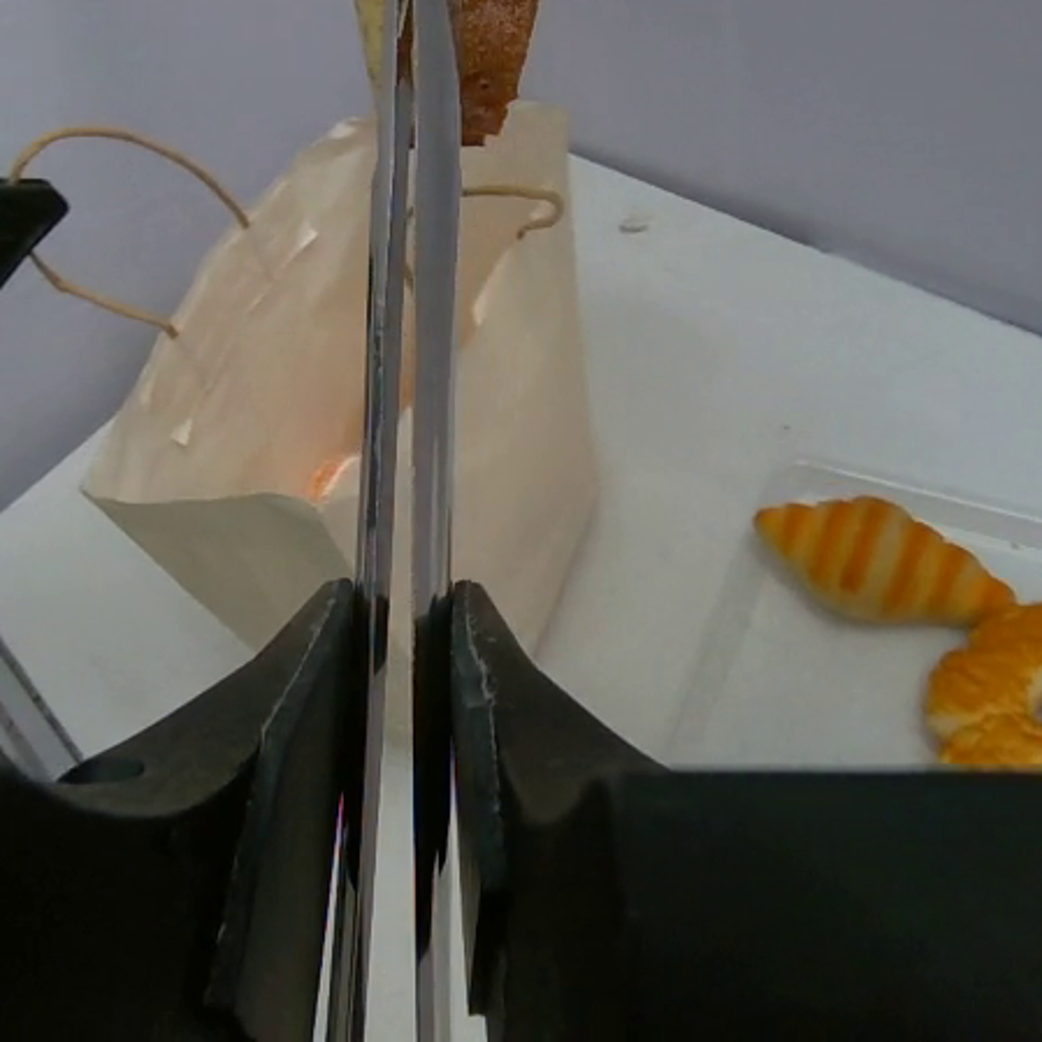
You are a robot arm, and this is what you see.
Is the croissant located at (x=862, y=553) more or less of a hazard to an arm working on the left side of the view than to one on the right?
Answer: less
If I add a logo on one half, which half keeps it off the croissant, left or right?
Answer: left
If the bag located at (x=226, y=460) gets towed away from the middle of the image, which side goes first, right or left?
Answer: left
